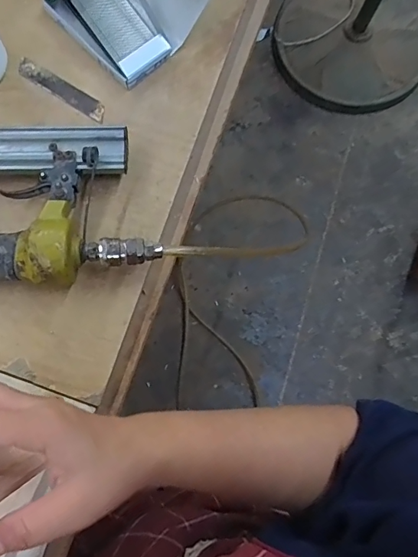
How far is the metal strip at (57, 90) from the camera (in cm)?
41.1
